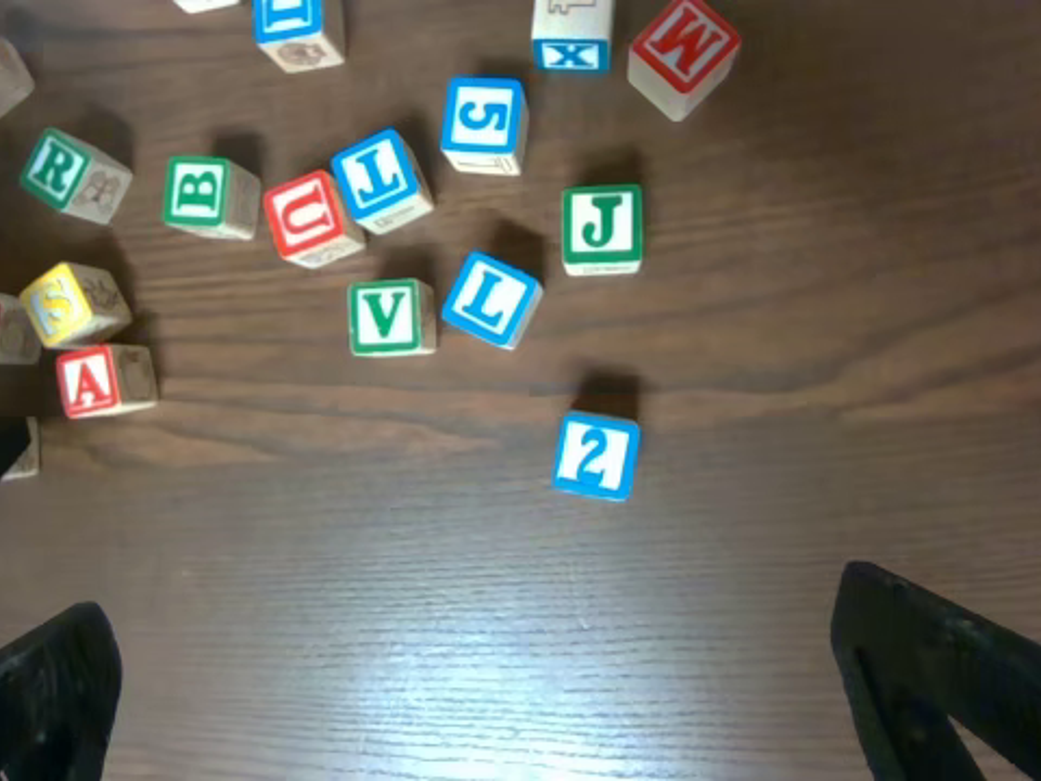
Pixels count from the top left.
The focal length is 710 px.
width across the butterfly block at (597, 443) (m): 0.03
camera depth of the butterfly block at (597, 443) (m): 0.27
